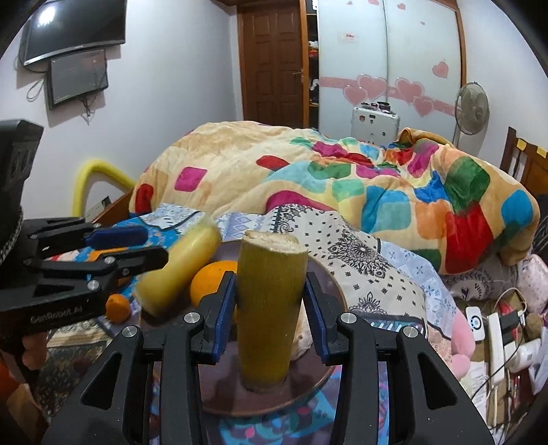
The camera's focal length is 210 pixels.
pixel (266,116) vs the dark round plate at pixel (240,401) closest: the dark round plate at pixel (240,401)
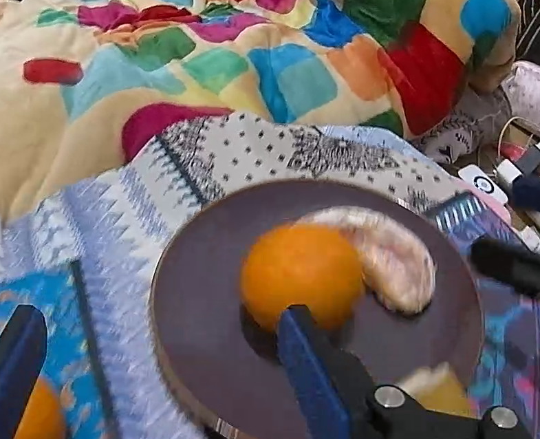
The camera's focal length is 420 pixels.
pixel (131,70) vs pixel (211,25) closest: pixel (131,70)
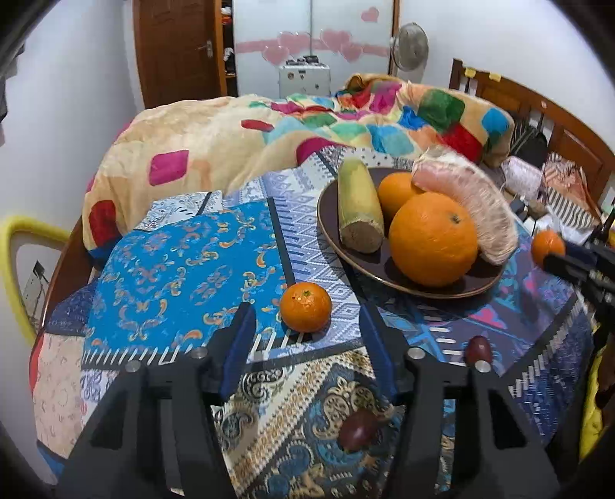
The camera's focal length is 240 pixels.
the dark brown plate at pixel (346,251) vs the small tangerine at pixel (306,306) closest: the small tangerine
